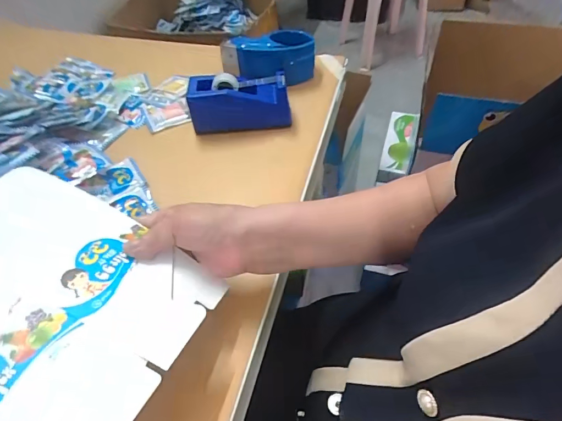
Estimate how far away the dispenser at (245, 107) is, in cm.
56.0
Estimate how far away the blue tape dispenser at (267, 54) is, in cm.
64.0
